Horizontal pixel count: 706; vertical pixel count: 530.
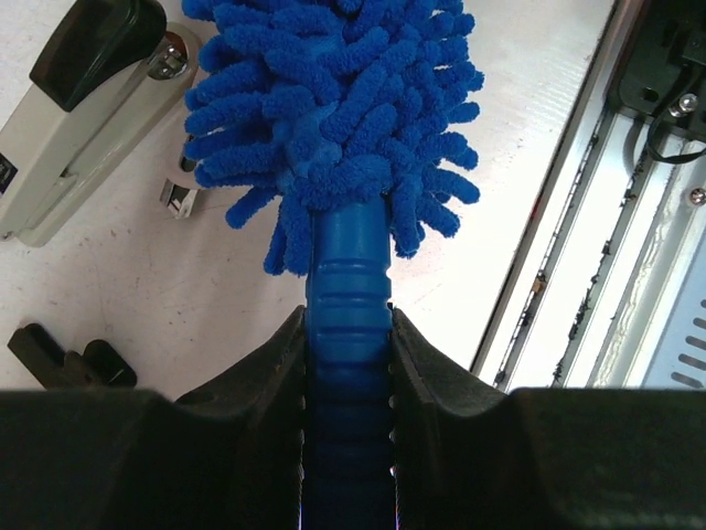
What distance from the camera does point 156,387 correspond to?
0.825 feet

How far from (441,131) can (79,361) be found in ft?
0.718

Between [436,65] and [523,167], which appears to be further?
[523,167]

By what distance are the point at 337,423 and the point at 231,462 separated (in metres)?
0.062

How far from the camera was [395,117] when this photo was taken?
0.427 ft

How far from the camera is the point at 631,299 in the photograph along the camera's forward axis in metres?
0.244

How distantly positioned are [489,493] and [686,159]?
0.244 meters

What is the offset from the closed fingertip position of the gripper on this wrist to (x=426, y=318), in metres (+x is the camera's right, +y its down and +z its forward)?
(0.044, 0.013, 0.099)

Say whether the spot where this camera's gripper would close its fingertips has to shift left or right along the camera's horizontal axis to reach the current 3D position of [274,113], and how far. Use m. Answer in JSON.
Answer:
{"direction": "left", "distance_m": 0.021}

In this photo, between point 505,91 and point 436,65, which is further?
point 505,91

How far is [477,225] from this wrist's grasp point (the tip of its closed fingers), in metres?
0.128

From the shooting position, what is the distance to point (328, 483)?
0.108m

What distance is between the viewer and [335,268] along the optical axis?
0.122 metres

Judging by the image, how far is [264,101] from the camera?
129mm

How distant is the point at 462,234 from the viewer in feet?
0.811

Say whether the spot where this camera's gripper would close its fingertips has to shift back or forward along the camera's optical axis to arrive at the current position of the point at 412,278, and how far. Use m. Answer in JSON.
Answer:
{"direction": "forward", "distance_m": 0.099}

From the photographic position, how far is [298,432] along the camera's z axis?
101mm

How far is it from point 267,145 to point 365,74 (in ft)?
0.117

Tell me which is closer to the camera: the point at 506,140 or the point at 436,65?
the point at 436,65

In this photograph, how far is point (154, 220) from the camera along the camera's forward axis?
25.0cm

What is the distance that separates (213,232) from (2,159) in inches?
4.11

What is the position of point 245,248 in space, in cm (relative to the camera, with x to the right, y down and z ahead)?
(-6.2, -0.9, 24.9)

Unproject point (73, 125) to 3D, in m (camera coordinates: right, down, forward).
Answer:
(-0.135, -0.067, 0.206)

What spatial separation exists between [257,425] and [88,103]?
209mm

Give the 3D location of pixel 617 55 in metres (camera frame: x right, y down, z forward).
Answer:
(0.150, -0.119, 0.244)
